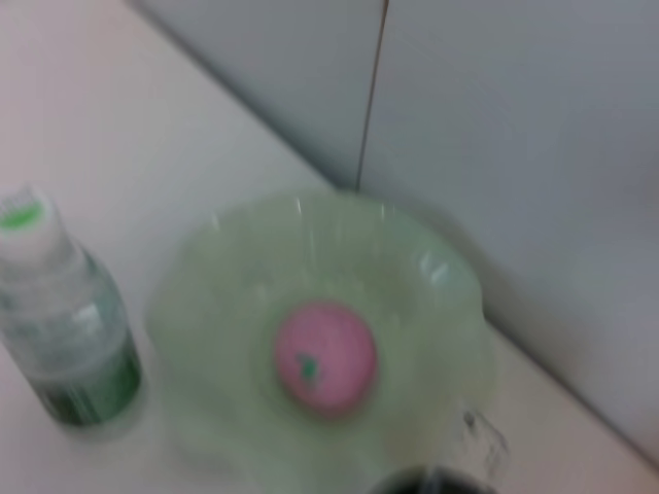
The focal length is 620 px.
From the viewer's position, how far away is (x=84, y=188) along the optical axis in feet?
1.670

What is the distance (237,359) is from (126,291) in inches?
3.97

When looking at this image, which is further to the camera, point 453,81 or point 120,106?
point 120,106

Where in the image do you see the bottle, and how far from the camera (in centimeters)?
(62, 329), 30.3 centimeters

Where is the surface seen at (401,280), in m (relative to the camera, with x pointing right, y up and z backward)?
(0.046, -0.023, -0.447)

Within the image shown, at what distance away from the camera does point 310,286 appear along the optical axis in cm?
46.4

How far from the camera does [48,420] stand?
15.58 inches

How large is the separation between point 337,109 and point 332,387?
0.238 meters

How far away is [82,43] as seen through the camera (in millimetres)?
613

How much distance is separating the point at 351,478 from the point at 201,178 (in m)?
0.275

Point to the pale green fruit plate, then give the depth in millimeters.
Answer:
(432, 288), 432 millimeters

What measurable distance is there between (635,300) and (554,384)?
99mm

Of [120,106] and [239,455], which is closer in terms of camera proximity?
[239,455]

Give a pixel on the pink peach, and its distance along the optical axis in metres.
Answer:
[324,355], 0.380 metres

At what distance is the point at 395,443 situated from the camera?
0.394 m

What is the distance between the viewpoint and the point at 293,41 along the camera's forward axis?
50.7 cm

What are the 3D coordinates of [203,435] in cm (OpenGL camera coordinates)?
(-7.5, -10.6, -35.3)

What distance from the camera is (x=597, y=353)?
41.6 centimetres

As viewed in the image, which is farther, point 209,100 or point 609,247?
point 209,100

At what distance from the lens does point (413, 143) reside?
46.1 centimetres
